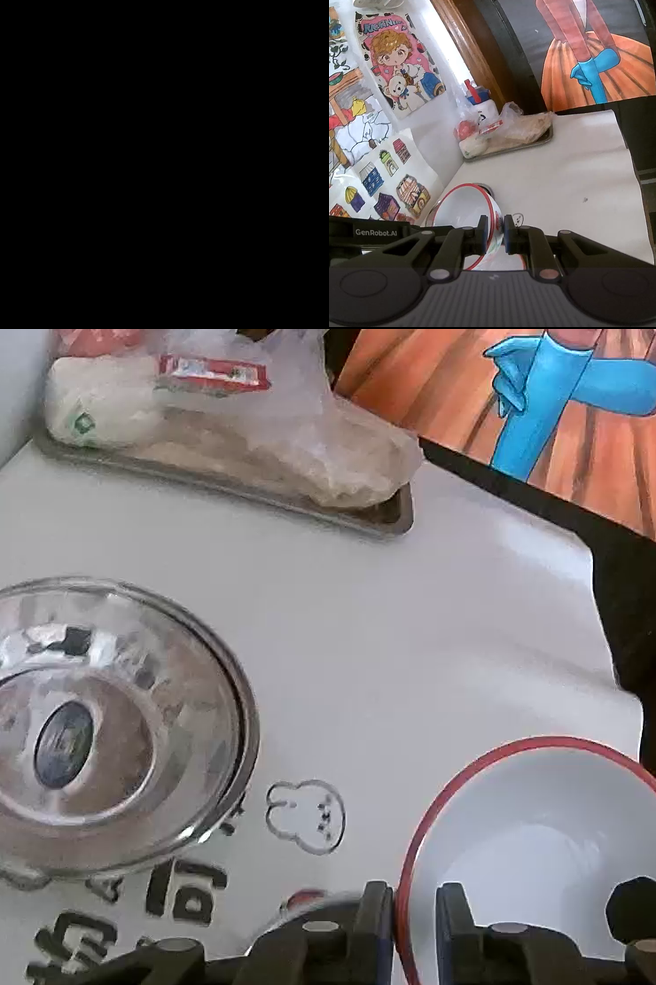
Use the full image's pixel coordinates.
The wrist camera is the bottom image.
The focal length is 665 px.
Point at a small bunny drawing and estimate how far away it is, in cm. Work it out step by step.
Pixel: (305, 814)
Opposite edges: (265, 813), (346, 819)
Size in pixels = √((346 - 265)² + (819 - 813)²) = 81 px
True size ≈ 4.0 cm
Depth = focal length × true size / size in pixels = 665 × 4.0 / 81 = 32.8 cm
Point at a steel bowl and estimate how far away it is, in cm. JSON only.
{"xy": [75, 724], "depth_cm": 28.2}
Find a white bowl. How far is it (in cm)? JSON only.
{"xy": [556, 829], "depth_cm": 17.8}
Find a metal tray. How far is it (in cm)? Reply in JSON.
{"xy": [231, 486], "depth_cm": 43.8}
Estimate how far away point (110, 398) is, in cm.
36.6
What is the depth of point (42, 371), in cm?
37.4
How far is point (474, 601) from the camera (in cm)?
49.8
